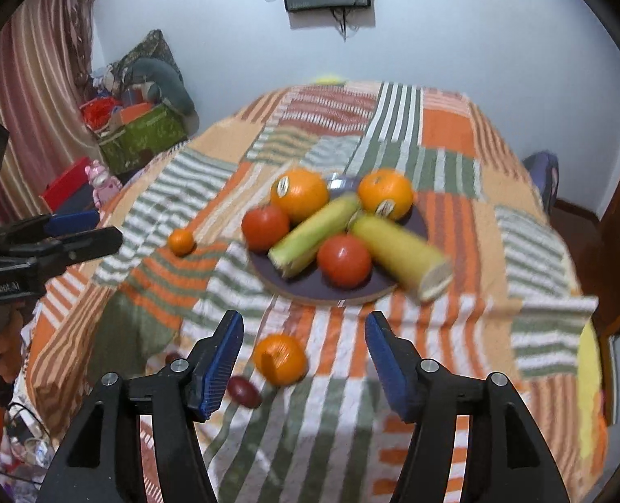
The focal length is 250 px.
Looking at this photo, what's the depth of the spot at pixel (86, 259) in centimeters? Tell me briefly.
Somewhere near 11.1 cm.

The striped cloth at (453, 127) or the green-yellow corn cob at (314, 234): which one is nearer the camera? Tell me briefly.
The green-yellow corn cob, I think.

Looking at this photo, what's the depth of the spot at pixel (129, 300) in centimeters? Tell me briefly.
22.2 cm.

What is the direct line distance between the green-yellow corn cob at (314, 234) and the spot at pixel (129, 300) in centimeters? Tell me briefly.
roughly 21.4 cm

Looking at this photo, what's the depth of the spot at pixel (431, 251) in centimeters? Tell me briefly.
Roughly 17.4 cm from the viewpoint.

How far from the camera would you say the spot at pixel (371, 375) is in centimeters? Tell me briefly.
Depth: 16.0 cm.

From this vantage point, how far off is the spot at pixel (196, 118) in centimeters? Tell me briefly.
Around 140.0 cm.

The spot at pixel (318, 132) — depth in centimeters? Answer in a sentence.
That's 44.9 cm.

